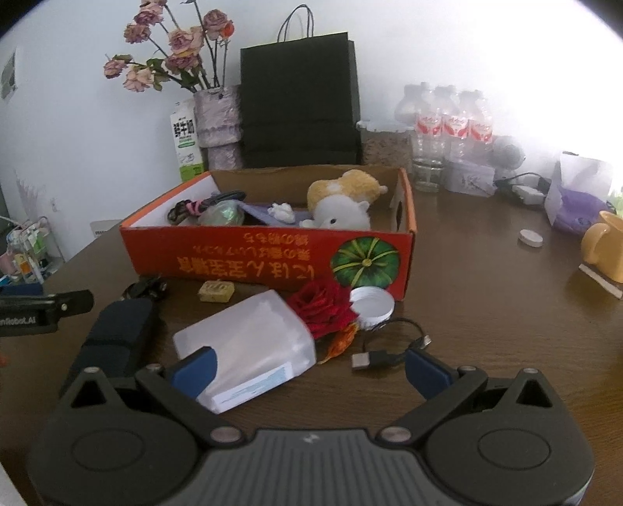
The spot at 415,341 has a depth from the camera of 21 cm.
Going straight from the spot at 415,341 to the spot at 451,317 covers 6 cm.
The camera sees the spot at 451,317 at a depth of 24 cm.
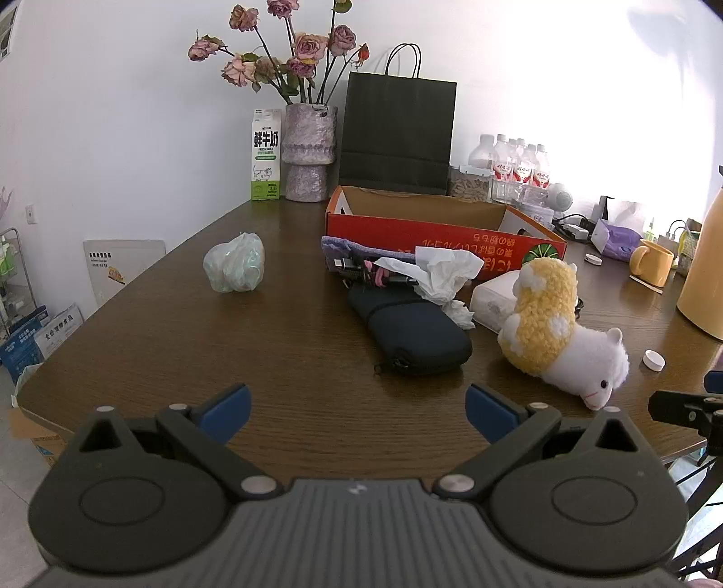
The spot at 94,249 has a depth from the camera of 98 cm.
Going straight from the spot at 94,249 to the spot at 326,373 covers 124 cm.
The camera sees the spot at 438,217 at a depth of 61 cm.
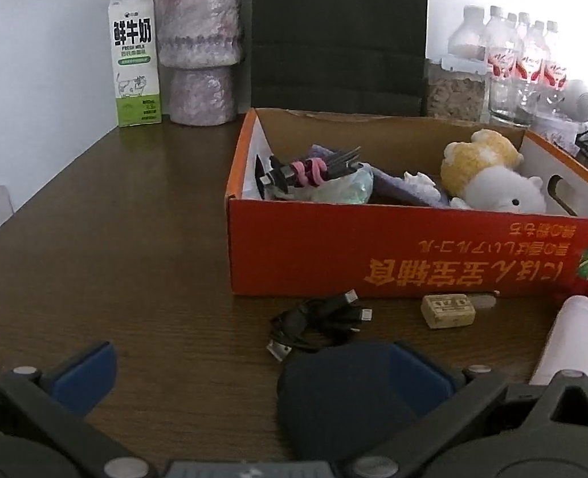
The spot at 491,44 has a depth from the camera of 62 cm.
Going straight from the spot at 123,55 to the spot at 164,94 covers 10 cm.
The camera sees the spot at 451,222 at a depth of 25 cm.
